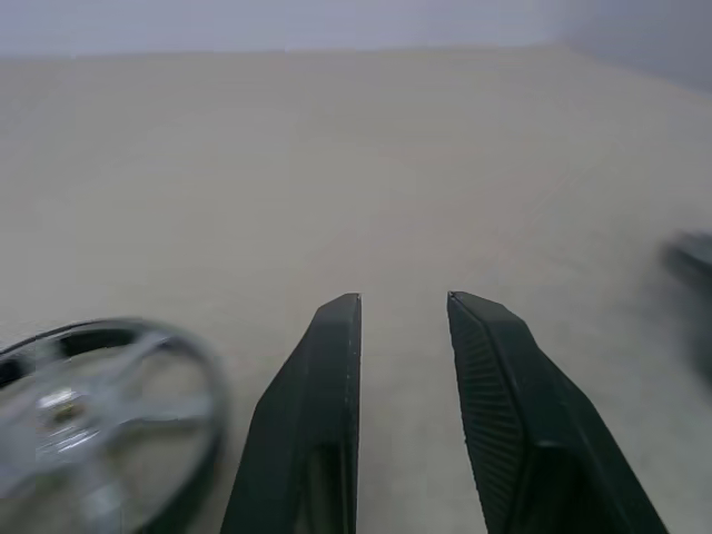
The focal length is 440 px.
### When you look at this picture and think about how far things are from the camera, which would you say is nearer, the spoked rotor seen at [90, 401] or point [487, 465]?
Point [487, 465], it seems.

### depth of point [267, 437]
6.1 centimetres from the camera.

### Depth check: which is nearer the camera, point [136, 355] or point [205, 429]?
Point [205, 429].

